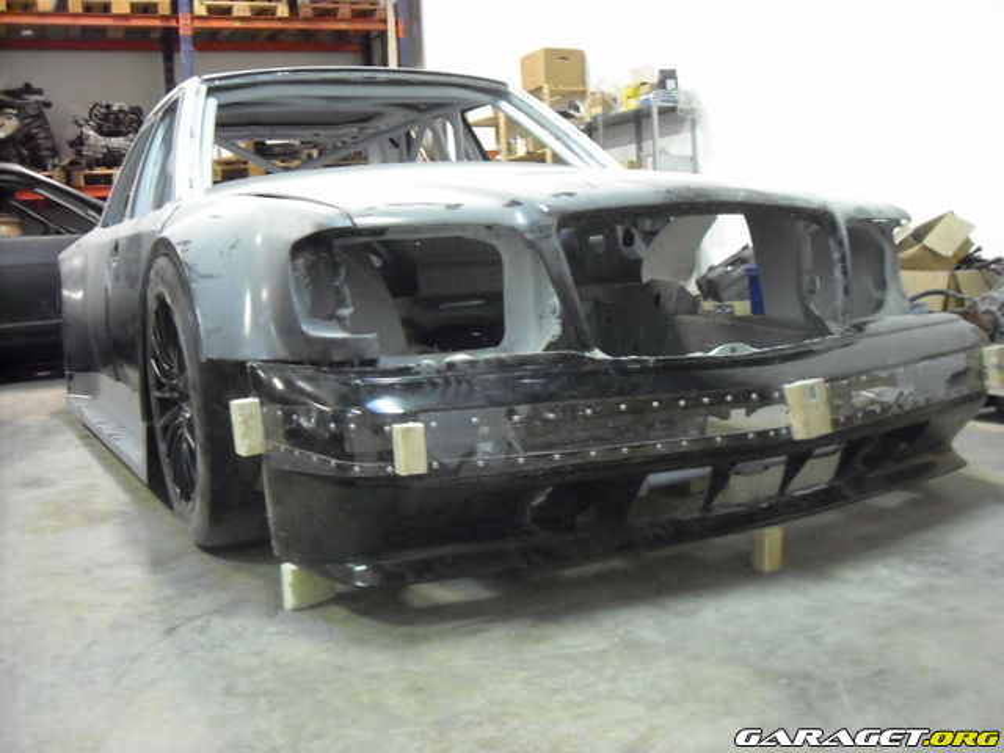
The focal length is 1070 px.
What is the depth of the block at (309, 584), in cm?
194.7
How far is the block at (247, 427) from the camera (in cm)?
204.0
